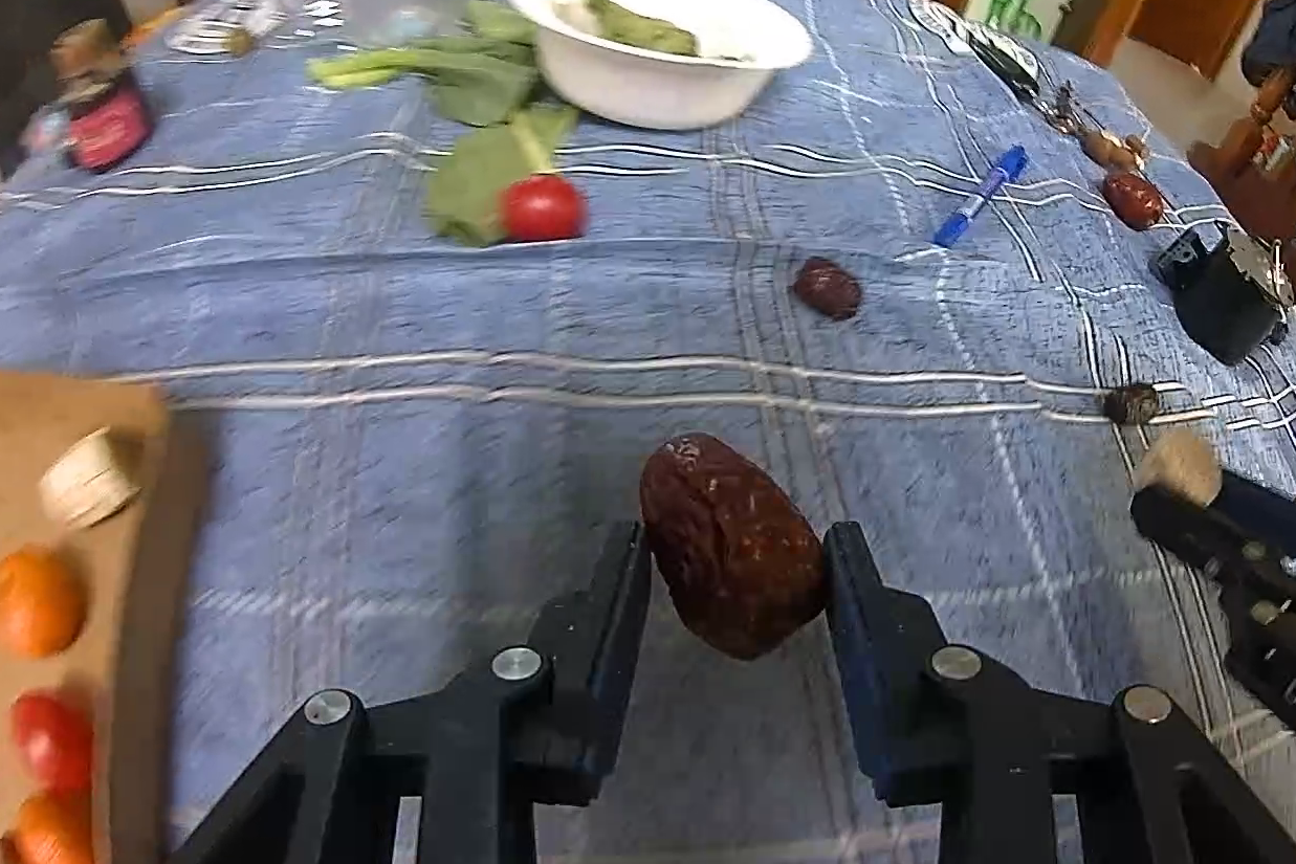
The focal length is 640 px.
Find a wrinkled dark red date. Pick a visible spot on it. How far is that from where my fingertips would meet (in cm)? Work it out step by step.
Where the fingertips would meet: at (735, 538), depth ≈ 13.1 cm
Wrinkled dark red date: at (732, 544), depth ≈ 10.9 cm
Forward = object depth - fingertip depth = 10.9 - 13.1 = -2.2 cm
Right of the fingertips ≈ 0.0 cm
Down from the fingertips ≈ -0.5 cm
Total distance = √(forward² + right² + down²) = √((-2.2)² + 0.0² + (-0.5)²) = 2.3 cm
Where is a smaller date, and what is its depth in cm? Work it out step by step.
Position in the image: (827, 287)
Opposite edges: (798, 269), (860, 309)
Size in the image = √((860 - 798)² + (309 - 269)²) = 74 px
Real size ≈ 2.8 cm
Distance = focal length × real size / size in the image = 640 × 2.8 / 74 = 24.2 cm
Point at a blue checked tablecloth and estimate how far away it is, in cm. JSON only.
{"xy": [531, 316], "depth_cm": 22.0}
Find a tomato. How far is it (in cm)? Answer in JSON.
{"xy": [542, 208], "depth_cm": 22.6}
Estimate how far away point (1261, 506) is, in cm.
15.0
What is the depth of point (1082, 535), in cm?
20.7
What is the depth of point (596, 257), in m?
0.236
